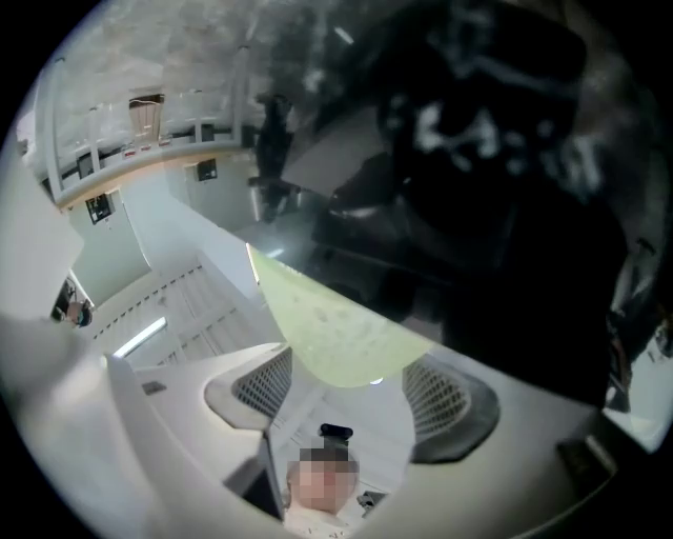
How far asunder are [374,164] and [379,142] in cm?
1.0

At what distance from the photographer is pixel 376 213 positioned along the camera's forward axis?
6.4 centimetres

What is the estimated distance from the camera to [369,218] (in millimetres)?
66

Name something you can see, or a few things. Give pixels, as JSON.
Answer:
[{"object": "cup", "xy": [337, 332]}]

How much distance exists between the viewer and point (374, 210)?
2.54 inches

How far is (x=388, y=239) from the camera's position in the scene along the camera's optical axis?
6.4cm

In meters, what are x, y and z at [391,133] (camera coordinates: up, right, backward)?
(0.056, 0.022, -0.053)

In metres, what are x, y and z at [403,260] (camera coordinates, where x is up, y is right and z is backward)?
(0.003, 0.027, -0.063)

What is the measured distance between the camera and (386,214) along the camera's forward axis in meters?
0.063

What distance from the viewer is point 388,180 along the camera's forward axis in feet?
0.192

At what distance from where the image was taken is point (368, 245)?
0.226ft

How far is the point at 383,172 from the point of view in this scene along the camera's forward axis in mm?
58
